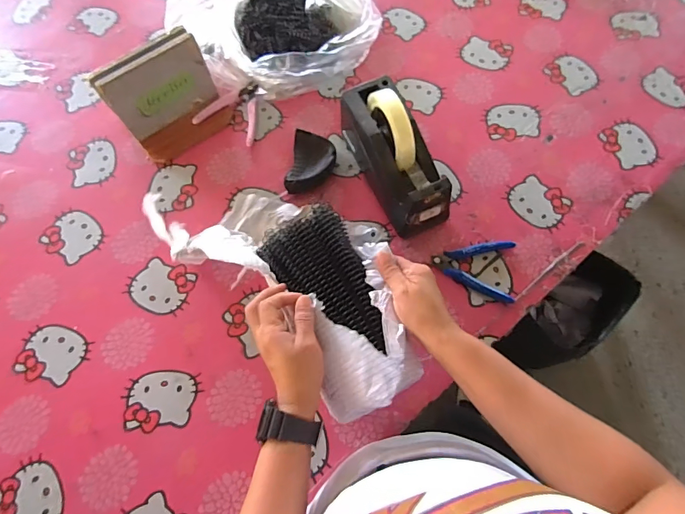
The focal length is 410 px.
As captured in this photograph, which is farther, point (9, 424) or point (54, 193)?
point (54, 193)

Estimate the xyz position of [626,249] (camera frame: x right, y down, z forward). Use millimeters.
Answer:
(968, -25, 1411)

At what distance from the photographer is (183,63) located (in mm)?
593

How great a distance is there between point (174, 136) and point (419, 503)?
599 millimetres

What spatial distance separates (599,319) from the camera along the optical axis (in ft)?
3.75

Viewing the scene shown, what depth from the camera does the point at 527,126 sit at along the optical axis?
64.2cm

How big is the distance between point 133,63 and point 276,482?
0.54 metres

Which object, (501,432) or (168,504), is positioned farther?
(168,504)

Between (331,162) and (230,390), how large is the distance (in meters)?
0.34

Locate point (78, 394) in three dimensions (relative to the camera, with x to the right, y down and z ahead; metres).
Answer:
(-0.326, 0.170, 0.511)

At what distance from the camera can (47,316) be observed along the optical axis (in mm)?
550

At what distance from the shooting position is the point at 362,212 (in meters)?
0.59

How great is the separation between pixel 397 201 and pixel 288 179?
0.546 feet

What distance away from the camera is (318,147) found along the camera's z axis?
61.5 centimetres

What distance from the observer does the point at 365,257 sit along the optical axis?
19.14 inches

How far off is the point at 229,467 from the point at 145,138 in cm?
49.4

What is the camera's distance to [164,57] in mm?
569

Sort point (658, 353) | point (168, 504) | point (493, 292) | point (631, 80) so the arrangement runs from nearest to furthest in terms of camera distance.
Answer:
point (168, 504)
point (493, 292)
point (631, 80)
point (658, 353)

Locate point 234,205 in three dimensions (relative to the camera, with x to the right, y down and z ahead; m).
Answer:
(-0.156, -0.074, 0.597)

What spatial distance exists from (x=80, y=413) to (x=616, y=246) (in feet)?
5.12

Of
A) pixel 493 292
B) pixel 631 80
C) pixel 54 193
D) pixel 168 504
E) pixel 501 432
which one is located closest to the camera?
pixel 501 432

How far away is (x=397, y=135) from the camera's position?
1.668 feet

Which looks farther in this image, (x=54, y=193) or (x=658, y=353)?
(x=658, y=353)
